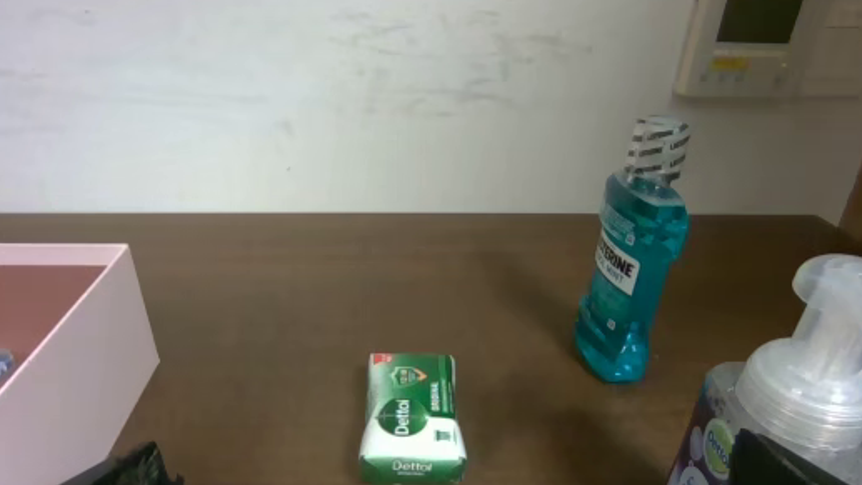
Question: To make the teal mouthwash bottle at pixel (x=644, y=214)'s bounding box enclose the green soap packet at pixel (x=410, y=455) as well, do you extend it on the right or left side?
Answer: left

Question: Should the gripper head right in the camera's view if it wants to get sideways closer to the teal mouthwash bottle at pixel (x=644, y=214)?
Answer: yes

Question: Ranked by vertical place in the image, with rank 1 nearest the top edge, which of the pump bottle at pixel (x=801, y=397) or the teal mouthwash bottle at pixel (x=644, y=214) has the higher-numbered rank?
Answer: the pump bottle

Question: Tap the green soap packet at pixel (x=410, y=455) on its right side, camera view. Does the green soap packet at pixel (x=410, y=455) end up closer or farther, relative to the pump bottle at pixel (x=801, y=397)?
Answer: farther

